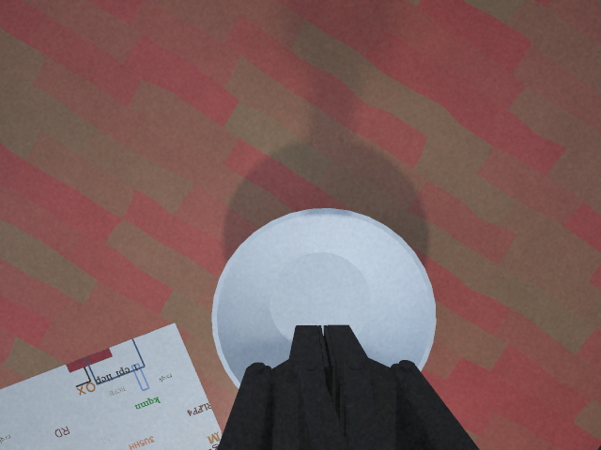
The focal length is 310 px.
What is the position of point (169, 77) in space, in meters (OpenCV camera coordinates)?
(-0.086, -0.097, 0.205)

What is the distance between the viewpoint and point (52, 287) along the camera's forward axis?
215 millimetres

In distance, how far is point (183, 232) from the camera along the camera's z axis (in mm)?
213

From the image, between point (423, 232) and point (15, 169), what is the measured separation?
0.279 m

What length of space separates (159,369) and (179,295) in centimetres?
5.5

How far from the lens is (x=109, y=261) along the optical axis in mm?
214

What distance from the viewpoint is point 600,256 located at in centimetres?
21.6

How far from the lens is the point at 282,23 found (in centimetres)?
20.4

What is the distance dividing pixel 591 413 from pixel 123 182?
36.7 cm

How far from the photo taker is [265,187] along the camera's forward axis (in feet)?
0.692

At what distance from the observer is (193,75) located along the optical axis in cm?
20.5

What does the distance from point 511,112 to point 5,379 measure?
0.394m

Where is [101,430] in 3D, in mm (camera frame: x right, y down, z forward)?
(-141, 147, 222)

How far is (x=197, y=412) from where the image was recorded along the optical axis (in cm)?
22.1

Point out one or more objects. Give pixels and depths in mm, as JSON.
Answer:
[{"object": "bowl", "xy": [322, 290], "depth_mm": 212}]
